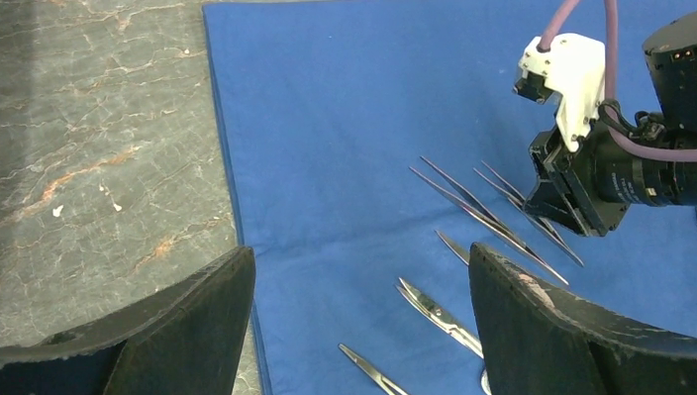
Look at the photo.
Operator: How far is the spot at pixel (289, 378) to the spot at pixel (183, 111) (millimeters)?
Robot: 274
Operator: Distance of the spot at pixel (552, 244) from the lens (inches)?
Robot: 16.8
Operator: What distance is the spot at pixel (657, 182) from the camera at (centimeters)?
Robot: 27.1
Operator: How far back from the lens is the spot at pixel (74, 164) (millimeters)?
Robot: 394
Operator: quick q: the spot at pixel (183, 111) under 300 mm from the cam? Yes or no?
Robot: No.
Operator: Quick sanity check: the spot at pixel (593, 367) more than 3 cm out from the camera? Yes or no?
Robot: Yes.
